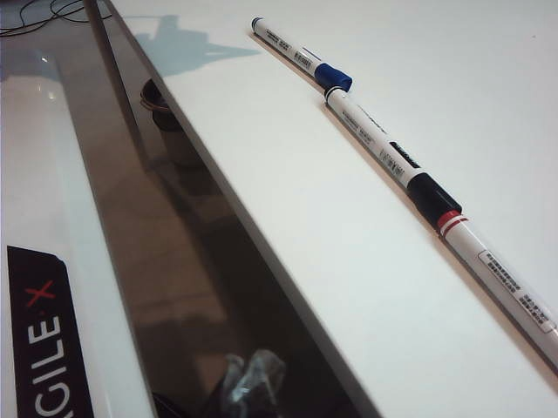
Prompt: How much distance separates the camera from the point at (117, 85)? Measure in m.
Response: ~1.254 m

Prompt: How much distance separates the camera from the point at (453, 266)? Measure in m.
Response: ~0.207 m

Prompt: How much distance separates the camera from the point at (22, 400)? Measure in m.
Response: ~0.162 m

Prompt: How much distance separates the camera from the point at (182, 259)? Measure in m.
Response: ~1.161 m

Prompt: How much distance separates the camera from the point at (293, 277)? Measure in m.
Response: ~0.204 m

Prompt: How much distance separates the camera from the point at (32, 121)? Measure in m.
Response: ~0.303 m

